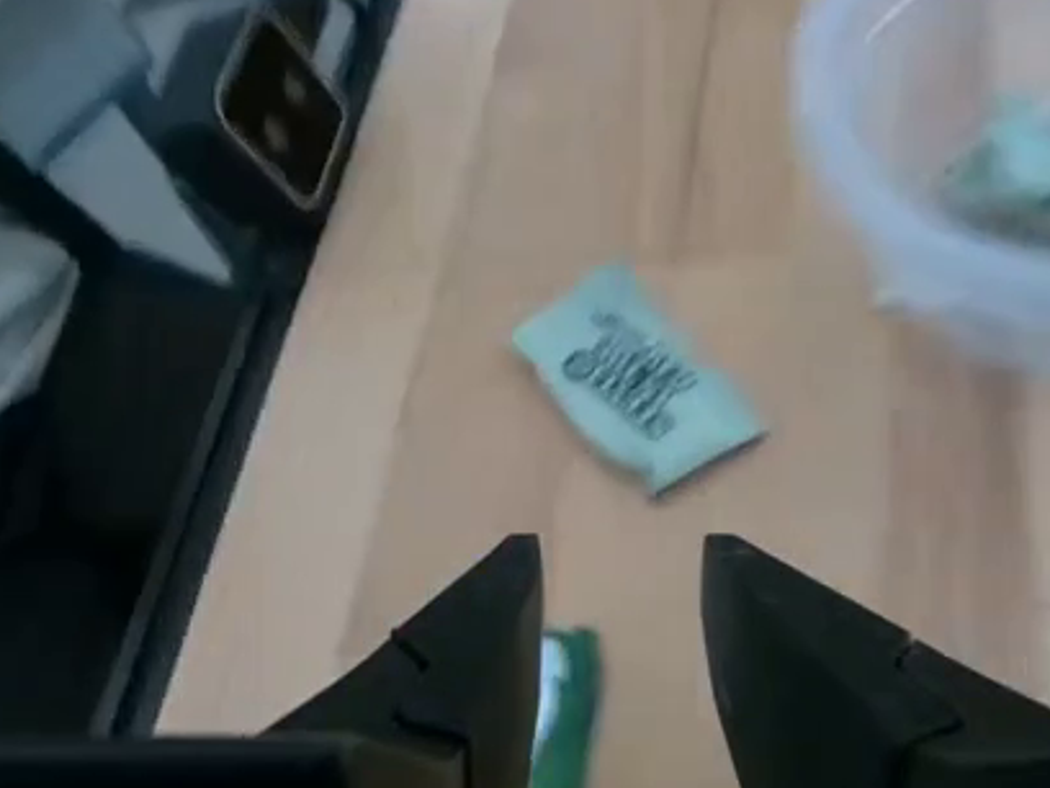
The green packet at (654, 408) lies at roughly 19 centimeters from the camera.
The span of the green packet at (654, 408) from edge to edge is 3 centimeters.
